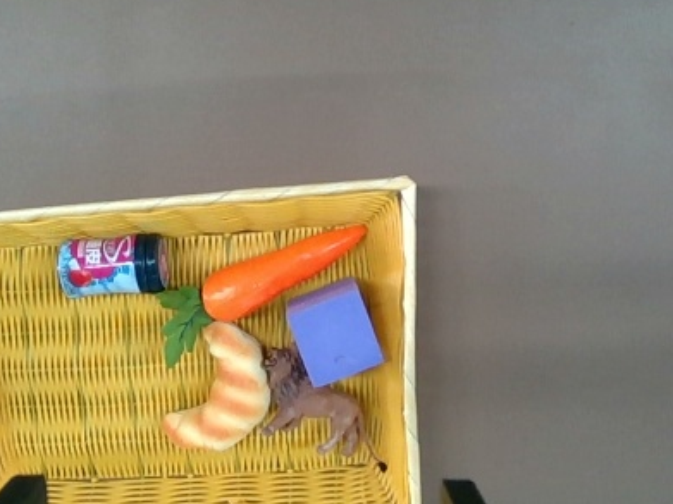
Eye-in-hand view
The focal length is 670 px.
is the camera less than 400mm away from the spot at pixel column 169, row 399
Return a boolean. False
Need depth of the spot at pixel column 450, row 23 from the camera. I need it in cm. 53.6cm.
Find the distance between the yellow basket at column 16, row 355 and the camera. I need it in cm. 56.4cm.
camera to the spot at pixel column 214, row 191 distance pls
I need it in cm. 55.0cm.
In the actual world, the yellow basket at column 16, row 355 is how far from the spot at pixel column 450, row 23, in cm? 46.0cm.
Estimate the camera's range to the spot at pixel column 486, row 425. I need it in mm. 593mm.
